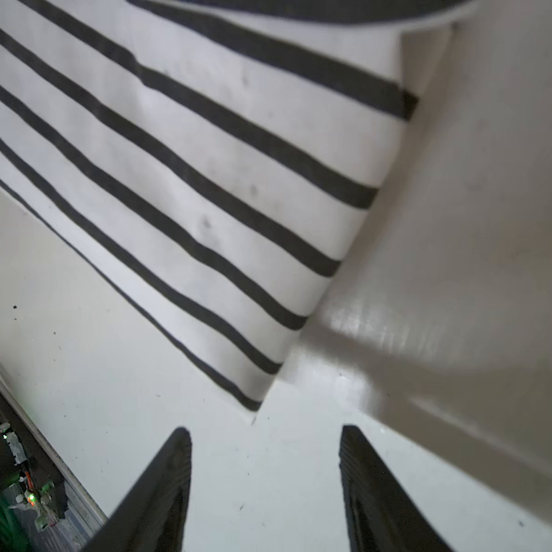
end effector advance needed to reach the cloth near (191, 133): 2.8 cm
the cloth near (191, 133) lateral position vs fingertips: 1.8 cm left
the cloth near (191, 133) offset above or below gripper aim (wrist camera): 8.1 cm up
